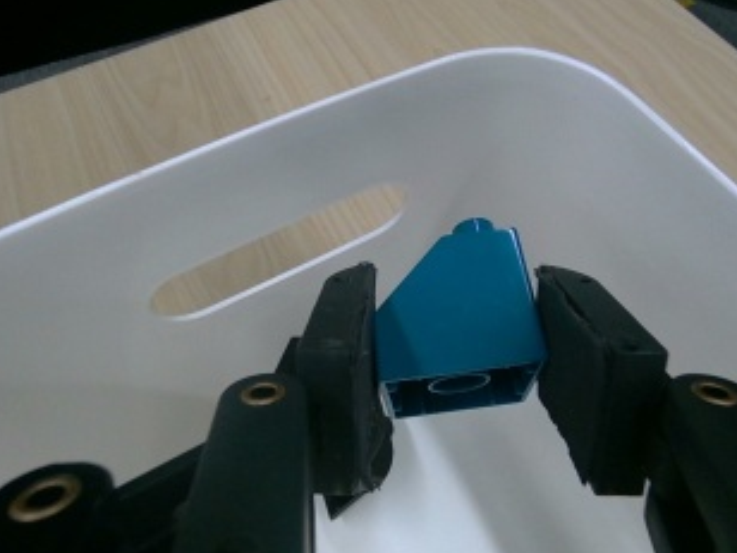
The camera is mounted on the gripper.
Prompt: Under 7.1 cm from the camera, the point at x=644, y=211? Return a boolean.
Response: false

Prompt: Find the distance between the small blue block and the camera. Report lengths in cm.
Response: 8.7

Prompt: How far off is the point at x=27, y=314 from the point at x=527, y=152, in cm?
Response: 13.9

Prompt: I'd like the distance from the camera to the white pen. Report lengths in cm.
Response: not in the image

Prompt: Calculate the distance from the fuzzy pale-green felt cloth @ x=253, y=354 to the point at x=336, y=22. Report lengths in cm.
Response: not visible

